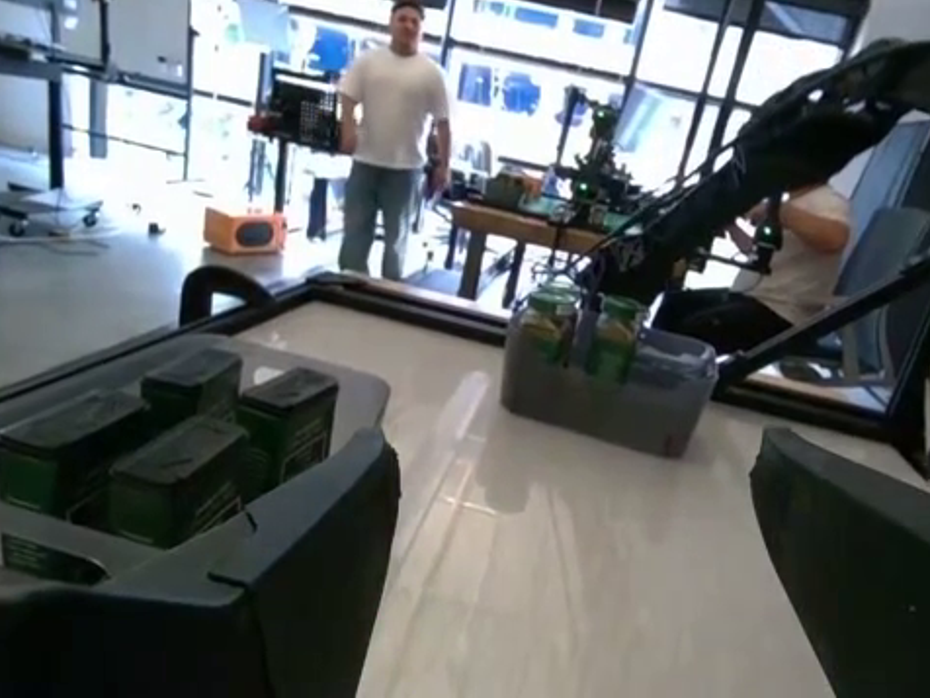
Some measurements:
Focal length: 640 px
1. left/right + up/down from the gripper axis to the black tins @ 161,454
left: 0.159 m and down: 0.075 m
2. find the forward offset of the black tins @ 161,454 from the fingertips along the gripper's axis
0.136 m
